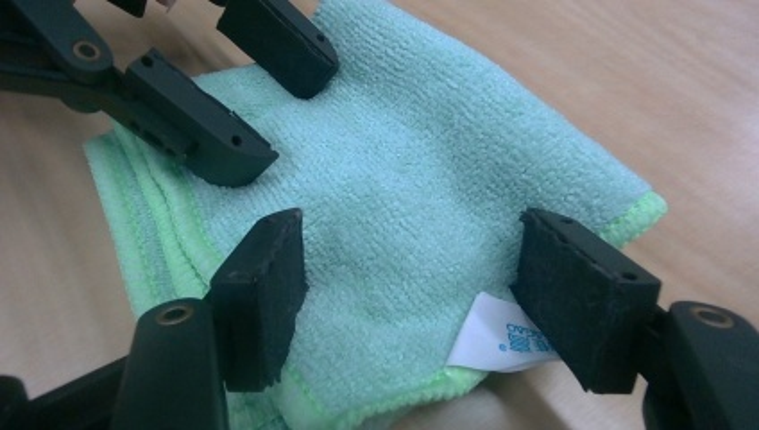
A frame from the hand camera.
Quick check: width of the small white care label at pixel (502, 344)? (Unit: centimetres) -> 2.0 cm.
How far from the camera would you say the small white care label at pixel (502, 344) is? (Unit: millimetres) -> 81 mm.
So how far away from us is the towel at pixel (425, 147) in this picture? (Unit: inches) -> 4.3 in.
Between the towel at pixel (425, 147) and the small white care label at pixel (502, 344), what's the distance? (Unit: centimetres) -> 5.5 cm.
